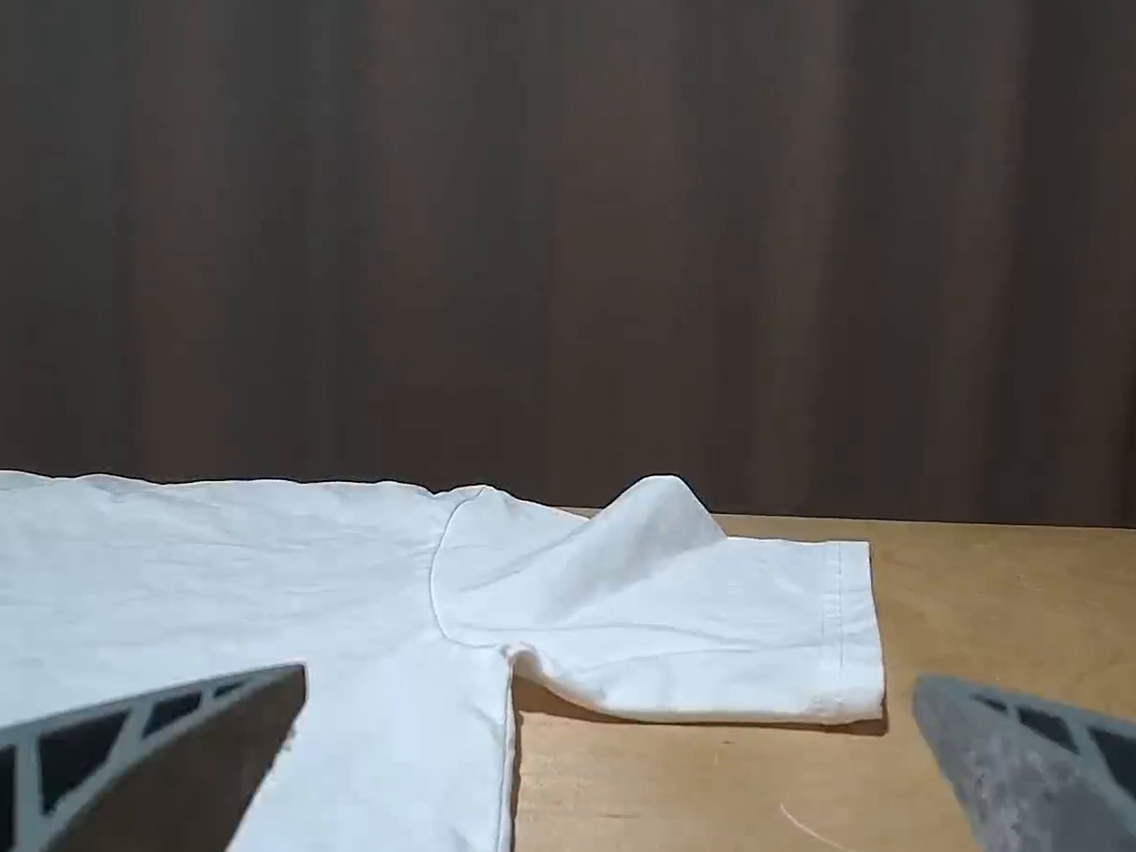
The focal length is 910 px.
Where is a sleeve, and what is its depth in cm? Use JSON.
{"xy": [635, 608], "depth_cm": 35.7}
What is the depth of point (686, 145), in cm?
99.9
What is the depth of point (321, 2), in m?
0.952
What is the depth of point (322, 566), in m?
0.378
